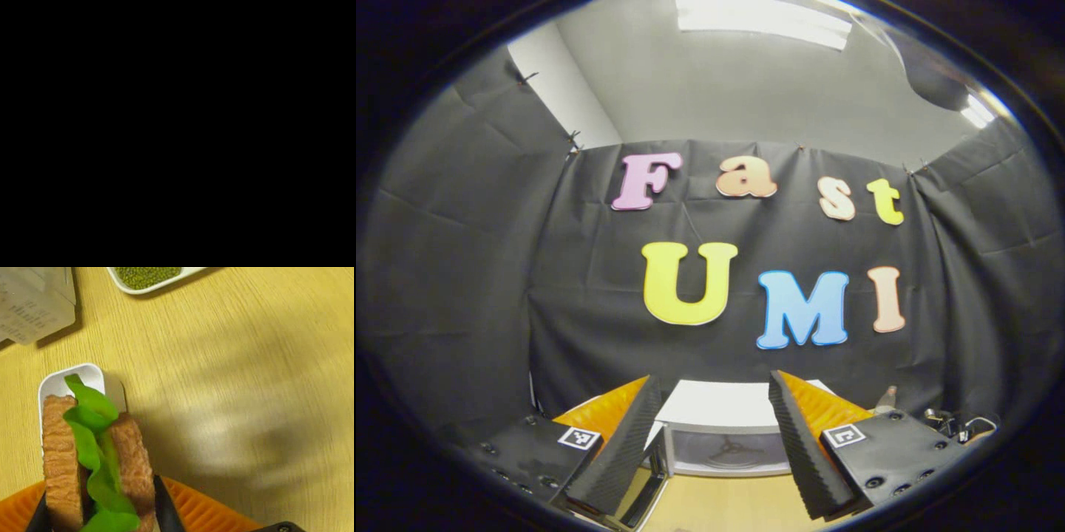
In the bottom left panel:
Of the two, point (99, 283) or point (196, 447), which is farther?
point (99, 283)

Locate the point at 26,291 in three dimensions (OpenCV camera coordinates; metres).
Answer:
(-0.127, -0.108, 0.175)

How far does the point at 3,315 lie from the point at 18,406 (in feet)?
0.439

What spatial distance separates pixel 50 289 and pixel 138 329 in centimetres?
10.1

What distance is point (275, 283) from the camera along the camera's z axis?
0.222 m

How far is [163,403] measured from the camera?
22.8 cm

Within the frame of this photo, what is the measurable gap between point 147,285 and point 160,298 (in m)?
0.022

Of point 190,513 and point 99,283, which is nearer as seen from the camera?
point 190,513

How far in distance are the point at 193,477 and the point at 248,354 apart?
0.421 ft

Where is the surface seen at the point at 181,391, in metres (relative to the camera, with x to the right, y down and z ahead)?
(0.005, -0.008, 0.226)

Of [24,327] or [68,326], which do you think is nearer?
[24,327]

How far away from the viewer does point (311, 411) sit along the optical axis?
7.75 inches

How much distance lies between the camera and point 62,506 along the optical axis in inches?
3.94

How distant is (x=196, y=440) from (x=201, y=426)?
14 mm

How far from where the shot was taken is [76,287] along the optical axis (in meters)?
0.283

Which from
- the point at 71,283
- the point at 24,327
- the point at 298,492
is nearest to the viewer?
the point at 298,492

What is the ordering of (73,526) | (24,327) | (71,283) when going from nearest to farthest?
(73,526) → (24,327) → (71,283)

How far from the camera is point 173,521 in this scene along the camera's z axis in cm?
10.4

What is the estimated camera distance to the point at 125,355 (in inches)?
9.65

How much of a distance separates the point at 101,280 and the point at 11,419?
23.3cm

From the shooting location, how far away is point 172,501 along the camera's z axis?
4.67 inches

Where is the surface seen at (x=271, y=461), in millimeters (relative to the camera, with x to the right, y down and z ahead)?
(82, 59, 198)

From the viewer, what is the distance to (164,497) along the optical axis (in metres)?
0.126
